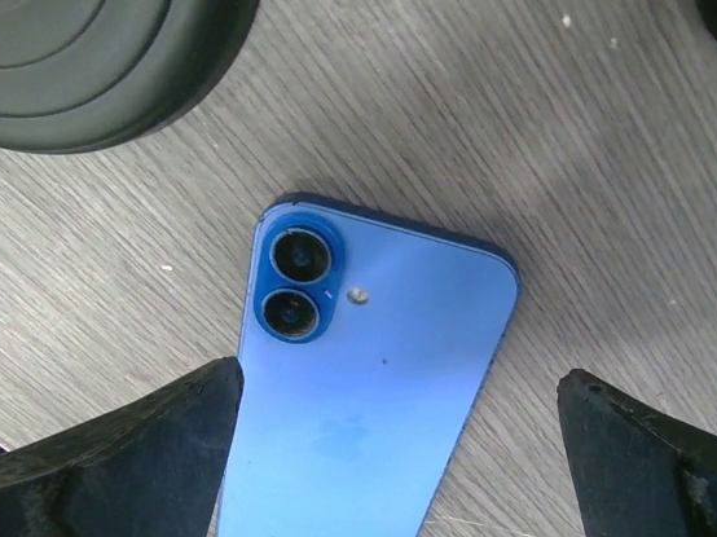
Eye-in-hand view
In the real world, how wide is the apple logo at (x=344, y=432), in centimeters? 1.4 cm
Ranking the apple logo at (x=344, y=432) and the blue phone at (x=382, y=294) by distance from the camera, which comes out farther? The apple logo
